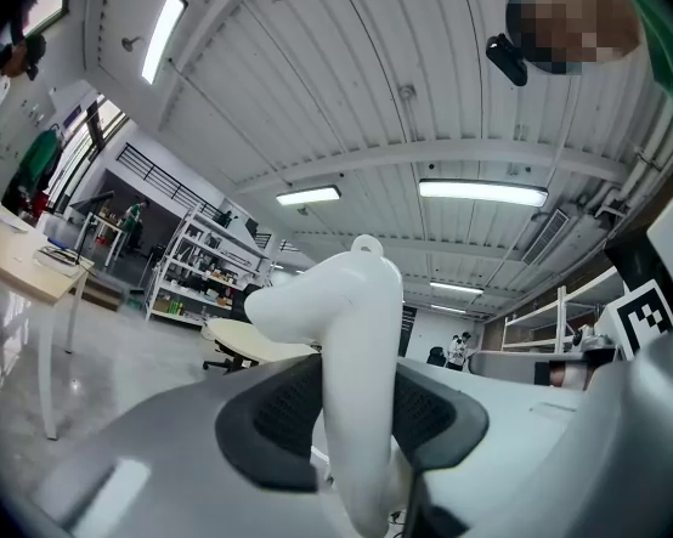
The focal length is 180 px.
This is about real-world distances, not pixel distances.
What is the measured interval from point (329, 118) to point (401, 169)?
97.7cm

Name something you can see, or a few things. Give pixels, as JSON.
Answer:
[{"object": "soap dish", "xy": [351, 361]}]

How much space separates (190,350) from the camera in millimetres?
2014

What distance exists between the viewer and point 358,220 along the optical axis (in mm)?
3327

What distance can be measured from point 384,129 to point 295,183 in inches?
70.38

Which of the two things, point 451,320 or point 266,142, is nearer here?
point 266,142

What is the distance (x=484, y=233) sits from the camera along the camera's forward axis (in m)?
2.293

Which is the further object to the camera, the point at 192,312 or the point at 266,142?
the point at 192,312

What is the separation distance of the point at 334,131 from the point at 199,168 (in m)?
2.760

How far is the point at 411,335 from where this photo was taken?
566.4 cm

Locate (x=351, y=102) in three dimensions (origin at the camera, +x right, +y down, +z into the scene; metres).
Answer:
(0.120, -1.544, 1.337)

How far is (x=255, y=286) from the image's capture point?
231.0cm

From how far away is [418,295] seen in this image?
5416 millimetres

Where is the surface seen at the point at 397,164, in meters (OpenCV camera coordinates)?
(0.694, -1.207, 1.861)

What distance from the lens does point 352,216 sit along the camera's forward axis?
3279mm

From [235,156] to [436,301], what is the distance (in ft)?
20.152

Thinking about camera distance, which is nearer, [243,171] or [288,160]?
[288,160]

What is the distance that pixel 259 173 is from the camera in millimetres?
2840
